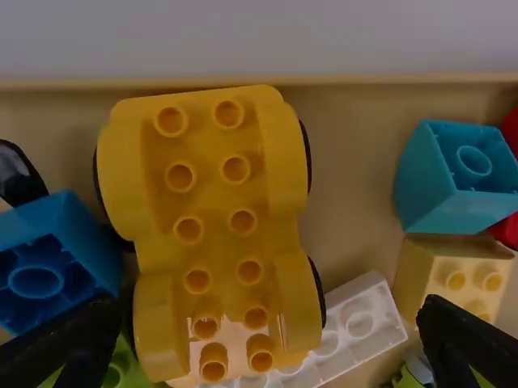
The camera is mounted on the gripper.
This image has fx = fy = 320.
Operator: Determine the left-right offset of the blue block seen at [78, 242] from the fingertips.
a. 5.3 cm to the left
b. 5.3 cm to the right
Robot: a
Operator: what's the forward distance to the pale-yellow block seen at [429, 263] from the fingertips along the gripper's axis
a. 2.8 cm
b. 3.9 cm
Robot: a
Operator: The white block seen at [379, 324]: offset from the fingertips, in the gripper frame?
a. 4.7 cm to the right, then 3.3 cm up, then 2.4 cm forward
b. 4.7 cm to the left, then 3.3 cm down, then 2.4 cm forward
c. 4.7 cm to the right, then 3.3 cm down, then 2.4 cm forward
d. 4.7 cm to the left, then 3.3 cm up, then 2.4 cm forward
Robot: c
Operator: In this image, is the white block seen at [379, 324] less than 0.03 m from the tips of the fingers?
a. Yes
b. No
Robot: b
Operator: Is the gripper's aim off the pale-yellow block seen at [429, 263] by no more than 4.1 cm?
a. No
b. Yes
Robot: a
